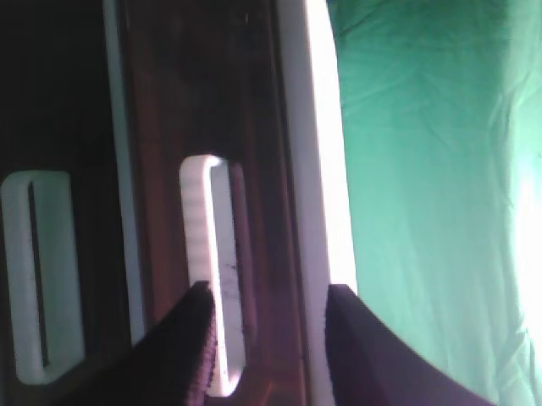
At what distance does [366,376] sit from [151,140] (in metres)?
0.18

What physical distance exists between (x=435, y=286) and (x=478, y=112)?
0.18 meters

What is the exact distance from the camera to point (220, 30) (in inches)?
8.30

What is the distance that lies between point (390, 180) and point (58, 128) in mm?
320

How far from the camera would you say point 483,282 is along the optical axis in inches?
16.66

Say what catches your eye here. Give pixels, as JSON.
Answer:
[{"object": "white bar handle", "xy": [212, 254]}]

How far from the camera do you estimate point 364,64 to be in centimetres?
44.7

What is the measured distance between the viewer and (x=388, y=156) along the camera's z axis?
43.8cm

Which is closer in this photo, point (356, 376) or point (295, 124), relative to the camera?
point (356, 376)

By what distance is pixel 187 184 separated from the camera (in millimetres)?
184

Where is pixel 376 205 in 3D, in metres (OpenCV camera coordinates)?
(0.110, 0.019, 0.443)

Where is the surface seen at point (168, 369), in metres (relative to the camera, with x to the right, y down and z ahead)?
(-0.018, 0.032, 0.073)

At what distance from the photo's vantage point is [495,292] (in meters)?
0.42

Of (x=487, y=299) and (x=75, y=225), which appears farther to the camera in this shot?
(x=487, y=299)

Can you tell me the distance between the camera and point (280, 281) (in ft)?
0.66

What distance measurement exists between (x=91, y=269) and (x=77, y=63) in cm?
11.3

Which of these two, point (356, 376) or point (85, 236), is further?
point (85, 236)

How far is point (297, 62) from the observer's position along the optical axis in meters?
0.20
